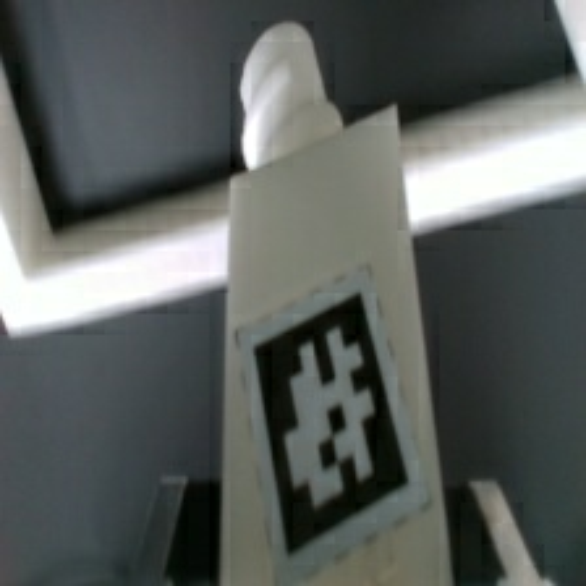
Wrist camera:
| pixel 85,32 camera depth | 21.2 cm |
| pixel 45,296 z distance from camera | 23.5 cm |
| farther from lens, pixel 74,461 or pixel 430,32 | pixel 74,461 |
